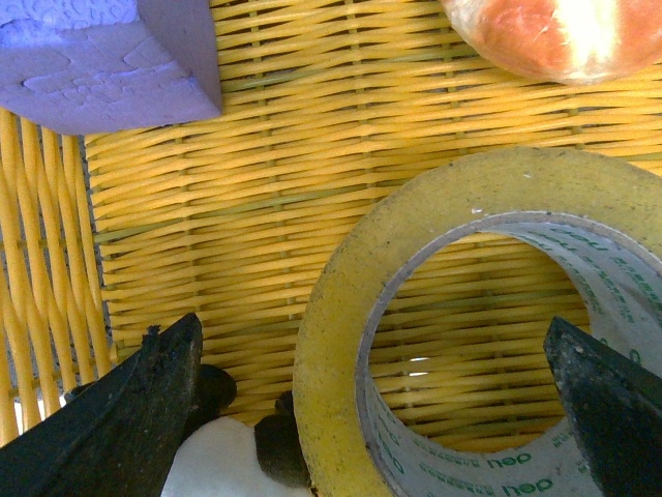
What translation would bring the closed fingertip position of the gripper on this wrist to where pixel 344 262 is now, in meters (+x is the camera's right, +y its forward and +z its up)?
(-0.007, -0.005, 0.017)

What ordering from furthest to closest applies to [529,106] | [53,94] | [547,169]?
[529,106]
[53,94]
[547,169]

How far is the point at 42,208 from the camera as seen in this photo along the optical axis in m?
0.139

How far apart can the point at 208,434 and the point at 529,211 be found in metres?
0.100

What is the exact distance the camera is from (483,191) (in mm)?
94

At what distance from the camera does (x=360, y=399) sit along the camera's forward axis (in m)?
0.097

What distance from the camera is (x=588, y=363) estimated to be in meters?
0.085

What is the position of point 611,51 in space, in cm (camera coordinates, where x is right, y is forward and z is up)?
(7.4, 10.7, 5.3)

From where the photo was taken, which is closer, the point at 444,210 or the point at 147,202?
the point at 444,210

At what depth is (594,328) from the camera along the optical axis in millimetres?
134

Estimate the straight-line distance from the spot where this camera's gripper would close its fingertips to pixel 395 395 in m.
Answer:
0.054

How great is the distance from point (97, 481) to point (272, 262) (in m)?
0.092

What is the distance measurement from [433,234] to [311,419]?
0.170ft

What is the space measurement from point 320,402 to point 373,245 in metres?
0.039

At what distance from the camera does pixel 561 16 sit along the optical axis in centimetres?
10.5

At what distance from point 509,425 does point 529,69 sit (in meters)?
0.115

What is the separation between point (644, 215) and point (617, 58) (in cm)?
4.7

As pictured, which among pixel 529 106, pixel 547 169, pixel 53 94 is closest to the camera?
pixel 547 169

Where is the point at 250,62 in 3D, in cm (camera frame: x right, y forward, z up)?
(-2.9, 14.9, 7.0)

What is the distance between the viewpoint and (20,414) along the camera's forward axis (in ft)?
0.411

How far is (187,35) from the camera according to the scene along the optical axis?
0.116 metres

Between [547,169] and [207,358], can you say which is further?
[207,358]

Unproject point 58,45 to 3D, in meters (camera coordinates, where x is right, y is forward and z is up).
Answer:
(-0.061, 0.091, 0.047)

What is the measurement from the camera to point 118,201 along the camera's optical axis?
0.501 feet

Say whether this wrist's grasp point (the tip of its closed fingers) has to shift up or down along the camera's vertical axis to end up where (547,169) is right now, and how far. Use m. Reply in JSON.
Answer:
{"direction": "up", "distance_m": 0.038}

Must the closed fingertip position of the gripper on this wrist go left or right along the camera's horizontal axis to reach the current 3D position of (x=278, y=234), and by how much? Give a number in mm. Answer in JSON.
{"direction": "left", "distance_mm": 29}
